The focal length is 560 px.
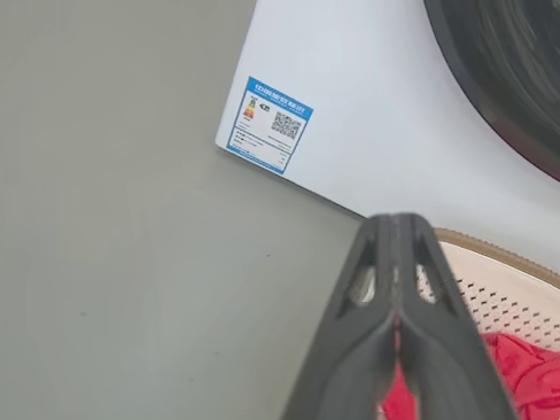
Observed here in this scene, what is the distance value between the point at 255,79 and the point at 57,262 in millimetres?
241

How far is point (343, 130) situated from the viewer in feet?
1.810

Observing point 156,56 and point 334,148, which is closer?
point 334,148

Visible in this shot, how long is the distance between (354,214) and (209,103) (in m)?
0.224

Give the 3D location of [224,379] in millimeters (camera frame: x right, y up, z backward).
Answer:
(-46, -149, -536)

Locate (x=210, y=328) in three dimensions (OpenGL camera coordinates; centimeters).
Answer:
(-6.1, -10.8, -55.7)

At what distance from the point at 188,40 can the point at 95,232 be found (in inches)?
12.04

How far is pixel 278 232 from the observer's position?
0.629m

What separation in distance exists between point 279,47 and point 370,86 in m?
0.089

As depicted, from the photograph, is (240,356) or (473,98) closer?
(473,98)

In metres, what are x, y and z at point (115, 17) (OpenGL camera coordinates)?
(-0.208, 0.247, -0.753)

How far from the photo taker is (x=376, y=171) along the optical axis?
1.892 ft

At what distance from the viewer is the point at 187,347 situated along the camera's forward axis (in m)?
0.543

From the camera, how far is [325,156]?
1.940 feet

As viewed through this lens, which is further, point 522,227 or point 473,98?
point 522,227

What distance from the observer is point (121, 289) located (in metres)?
0.558

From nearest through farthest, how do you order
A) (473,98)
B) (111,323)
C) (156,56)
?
(473,98), (111,323), (156,56)

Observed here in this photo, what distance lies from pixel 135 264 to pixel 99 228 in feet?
0.167

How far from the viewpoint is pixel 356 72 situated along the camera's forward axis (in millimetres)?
492

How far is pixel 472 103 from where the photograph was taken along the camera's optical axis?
1.423 ft

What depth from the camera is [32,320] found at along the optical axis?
52.6cm

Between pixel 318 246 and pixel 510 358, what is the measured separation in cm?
23.2

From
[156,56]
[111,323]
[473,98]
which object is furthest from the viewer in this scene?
[156,56]
